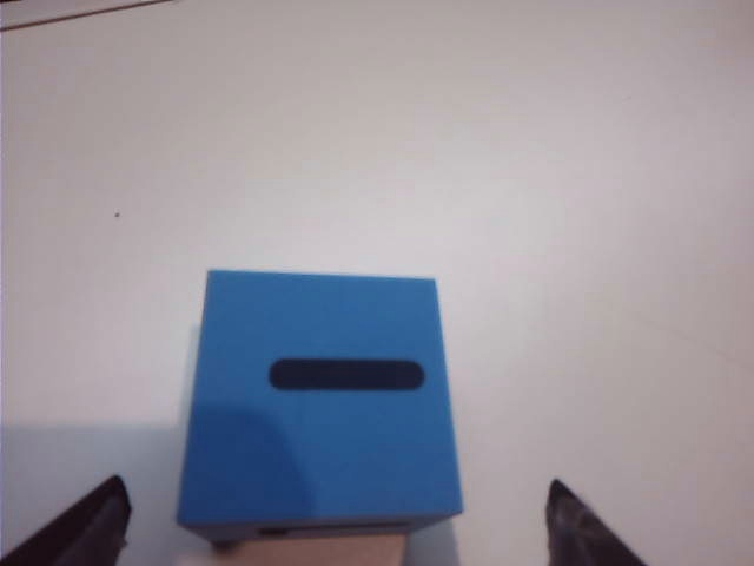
**Question:** To line the hand up with the light blue block, how far left or right, and how far up or down in millimetres? Positive means right and up.
**Answer:** (-4, 9)

**Question:** Estimate the distance between the camera and the light blue block. Report lengths in millimetres.
**Answer:** 104

